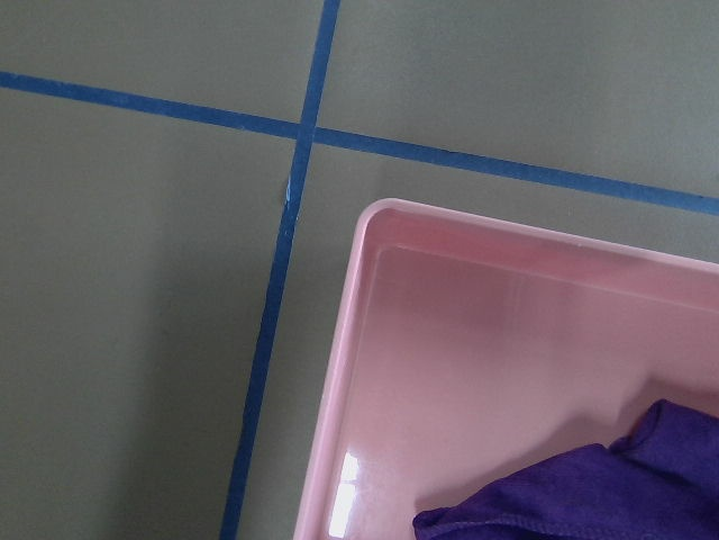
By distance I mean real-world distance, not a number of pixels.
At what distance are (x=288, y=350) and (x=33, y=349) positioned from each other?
0.528 feet

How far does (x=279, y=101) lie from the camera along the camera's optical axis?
12.83 inches

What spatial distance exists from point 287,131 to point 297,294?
102 mm

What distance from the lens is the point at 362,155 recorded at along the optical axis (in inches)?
12.73

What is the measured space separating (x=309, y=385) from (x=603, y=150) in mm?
232

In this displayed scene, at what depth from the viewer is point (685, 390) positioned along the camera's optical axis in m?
0.310

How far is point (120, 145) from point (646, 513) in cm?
37.1

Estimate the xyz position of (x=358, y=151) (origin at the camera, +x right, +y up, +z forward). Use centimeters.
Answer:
(-0.1, 7.3, 32.4)

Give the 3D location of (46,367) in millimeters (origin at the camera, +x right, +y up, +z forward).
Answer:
(-197, -62, 325)

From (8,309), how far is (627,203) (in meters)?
0.391

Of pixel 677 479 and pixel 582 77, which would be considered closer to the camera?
pixel 677 479

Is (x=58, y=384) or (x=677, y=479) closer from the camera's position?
(x=677, y=479)

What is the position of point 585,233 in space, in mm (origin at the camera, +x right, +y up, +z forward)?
(138, 21, 318)

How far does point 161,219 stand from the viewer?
32.6 centimetres

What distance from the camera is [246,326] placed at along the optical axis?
32.2cm

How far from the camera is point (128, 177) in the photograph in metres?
0.327

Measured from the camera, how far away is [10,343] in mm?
326

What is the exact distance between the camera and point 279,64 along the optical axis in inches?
12.85

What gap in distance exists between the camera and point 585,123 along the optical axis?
0.320m

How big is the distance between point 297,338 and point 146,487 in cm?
13.1
